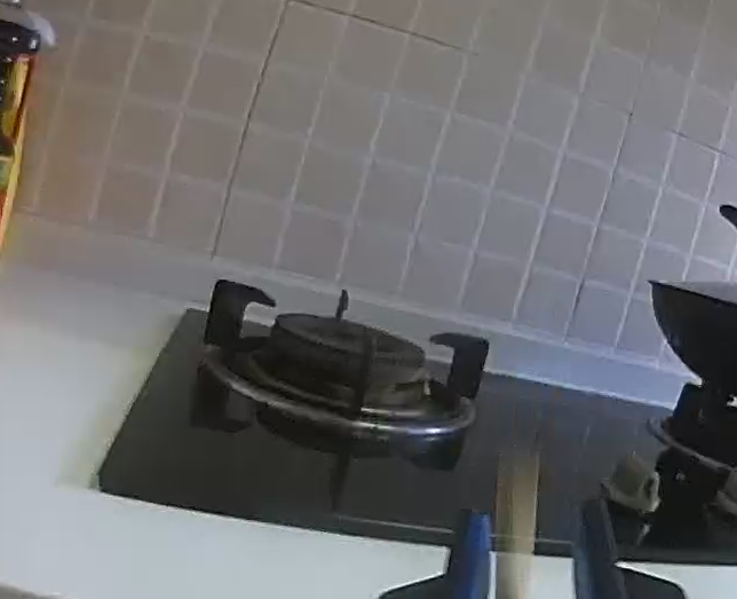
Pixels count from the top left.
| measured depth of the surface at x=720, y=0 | 83cm |
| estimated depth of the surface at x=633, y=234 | 87cm |
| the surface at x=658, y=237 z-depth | 87cm |
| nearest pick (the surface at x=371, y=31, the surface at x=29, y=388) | the surface at x=29, y=388 |
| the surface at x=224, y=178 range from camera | 79cm |
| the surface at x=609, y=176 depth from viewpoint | 85cm |
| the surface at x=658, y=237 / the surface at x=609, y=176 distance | 11cm |
